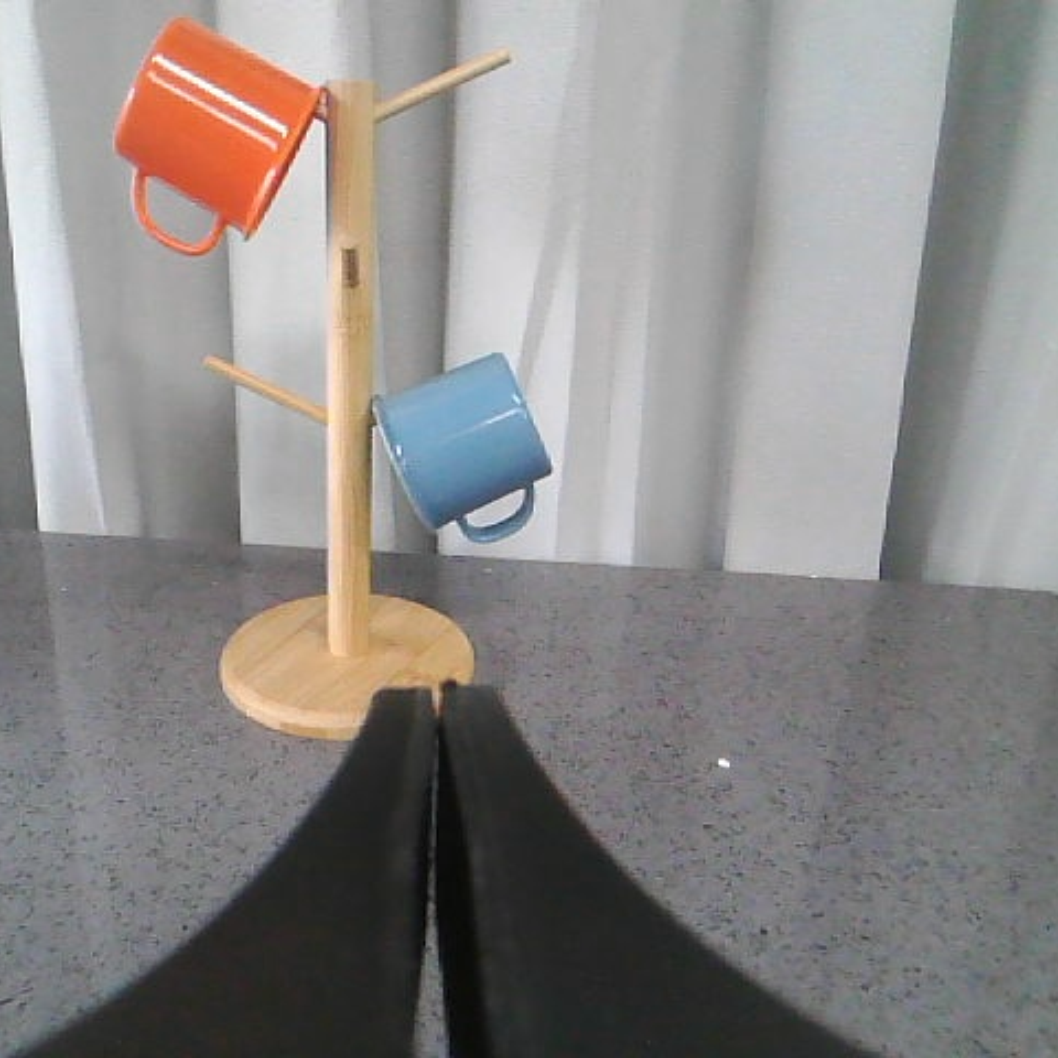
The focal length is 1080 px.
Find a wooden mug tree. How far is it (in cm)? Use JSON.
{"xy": [303, 666], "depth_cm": 54.4}
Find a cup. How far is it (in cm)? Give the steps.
Location: (214, 122)
Edge pixels: (124, 104), (279, 184)
Size in pixels = sqrt((279 - 124)**2 + (184 - 104)**2) = 174 px
Real size ~ 6.8 cm
Distance = focal length * real size / size in pixels = 1080 * 6.8 / 174 = 42.2 cm
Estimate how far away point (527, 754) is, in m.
0.098
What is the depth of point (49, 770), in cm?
48.1
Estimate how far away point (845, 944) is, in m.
0.401
